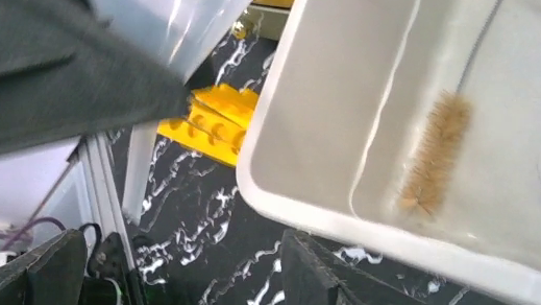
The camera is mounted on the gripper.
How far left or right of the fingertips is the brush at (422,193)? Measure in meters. Right by 0.166 m
